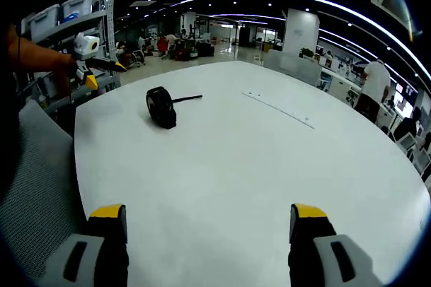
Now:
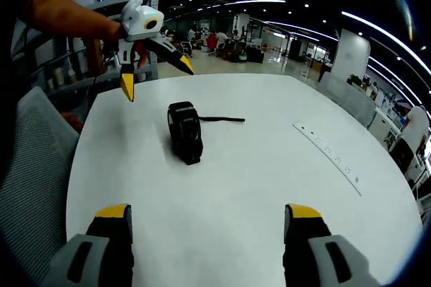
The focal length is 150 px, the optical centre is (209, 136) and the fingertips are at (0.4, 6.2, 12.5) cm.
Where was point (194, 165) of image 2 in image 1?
[172, 128]
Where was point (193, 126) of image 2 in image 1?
[167, 100]
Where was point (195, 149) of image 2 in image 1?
[171, 117]
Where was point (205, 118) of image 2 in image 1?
[172, 100]
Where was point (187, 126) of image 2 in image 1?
[164, 100]
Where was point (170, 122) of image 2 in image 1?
[149, 103]
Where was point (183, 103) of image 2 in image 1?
[158, 88]
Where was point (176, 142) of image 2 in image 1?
[157, 116]
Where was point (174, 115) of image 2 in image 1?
[153, 96]
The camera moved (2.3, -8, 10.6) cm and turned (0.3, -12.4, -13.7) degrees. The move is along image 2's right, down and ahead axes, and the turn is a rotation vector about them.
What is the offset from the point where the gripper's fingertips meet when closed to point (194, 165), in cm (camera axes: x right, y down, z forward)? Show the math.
Match in image 1: (172, 128)
Lens distortion: small
Corrected for the turn = (172, 128) rotated by (-0.3, 12.4, 13.7) degrees = (208, 124)
Shift in y = 124 - 165 = -41 px
Pixels from centre = 124 - 136 = -12 px
Depth = (focal length * move down - pixels from centre * move ahead) / shift = (150 * (-8) - (-12) * 10.6) / (-41) = (-1200 - (-127.2)) / (-41) = -1072.8 / (-41) = 26.2 cm
Right of the camera = (x - centre x) * depth / focal length = (194 - 209) * 26.2 / 150 = -2.6 cm
Down from the camera = (y - centre y) * depth / focal length = (165 - 136) * 26.2 / 150 = 5.1 cm
From the fingertips = (right, down, depth) - fingertips = (-2.6, 5.1, 26.2) - (0.4, 6.2, 12.5) = (-3.0, -1.1, 13.7) cm
Between the fingers? no
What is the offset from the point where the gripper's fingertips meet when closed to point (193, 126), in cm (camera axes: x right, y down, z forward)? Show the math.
Match in image 1: (167, 100)
Lens distortion: too large to triangulate
Estimated depth: about 23.8 cm
Right of the camera = (x - centre x) * depth / focal length = (193 - 209) * 23.8 / 150 = -2.5 cm
Down from the camera = (y - centre y) * depth / focal length = (126 - 136) * 23.8 / 150 = -1.6 cm
From the fingertips = (right, down, depth) - fingertips = (-2.5, -1.6, 23.8) - (0.4, 6.2, 12.5) = (-2.9, -7.8, 11.3) cm
Between the fingers? no
